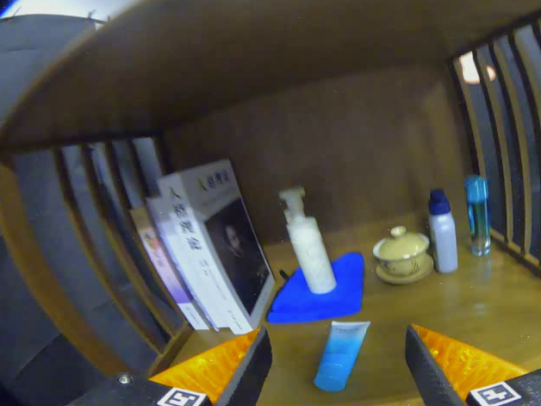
Depth of the dark blue cap from the viewer? I need it in centimeters.
=> 32.6
Where in the image can you see a white pump bottle?
=> (308, 241)
Find the saucer and give the pixel.
=> (407, 278)
Guess how far the spot at pixel (341, 99) is from the lens. I need it in centimeters.
=> 41.6
Where in the image can you see a light blue tube?
=> (341, 356)
